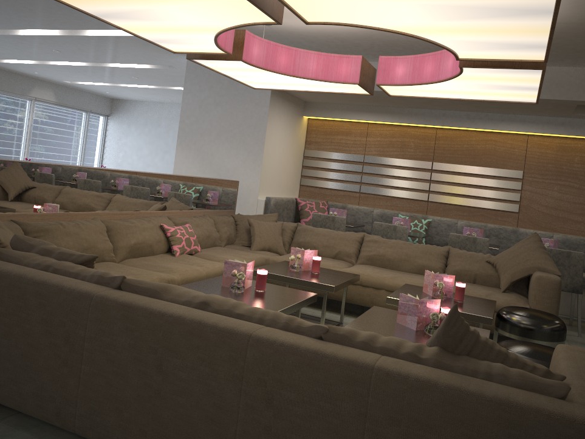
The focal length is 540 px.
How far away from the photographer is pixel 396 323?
2912mm

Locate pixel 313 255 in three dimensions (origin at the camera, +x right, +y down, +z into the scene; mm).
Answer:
(166, 281, 4261)

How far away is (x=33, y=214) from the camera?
343 cm

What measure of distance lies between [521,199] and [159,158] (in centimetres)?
839

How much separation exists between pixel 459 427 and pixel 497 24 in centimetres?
175

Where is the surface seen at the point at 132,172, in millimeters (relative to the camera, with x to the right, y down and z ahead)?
(-1275, -376, 4254)

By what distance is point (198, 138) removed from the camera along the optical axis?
6714 mm

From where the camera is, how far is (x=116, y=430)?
1853 millimetres

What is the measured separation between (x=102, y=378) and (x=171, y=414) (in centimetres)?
29

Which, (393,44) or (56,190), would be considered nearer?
(56,190)

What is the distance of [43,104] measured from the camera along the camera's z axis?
1125 cm

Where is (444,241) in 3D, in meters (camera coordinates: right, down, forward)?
(1.87, 0.27, 6.68)

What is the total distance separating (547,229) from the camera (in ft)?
21.0

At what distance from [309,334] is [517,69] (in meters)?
2.20

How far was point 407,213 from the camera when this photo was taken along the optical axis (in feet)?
22.5

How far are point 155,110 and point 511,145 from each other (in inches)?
335

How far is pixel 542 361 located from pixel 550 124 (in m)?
4.47

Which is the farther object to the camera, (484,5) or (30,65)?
(30,65)

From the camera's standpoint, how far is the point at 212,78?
261 inches

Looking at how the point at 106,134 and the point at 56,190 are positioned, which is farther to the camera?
the point at 106,134

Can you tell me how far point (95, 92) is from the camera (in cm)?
1191

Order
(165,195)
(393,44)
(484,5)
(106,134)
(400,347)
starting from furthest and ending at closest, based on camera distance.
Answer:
(106,134)
(393,44)
(165,195)
(484,5)
(400,347)

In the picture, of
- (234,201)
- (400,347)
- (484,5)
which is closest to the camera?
(400,347)
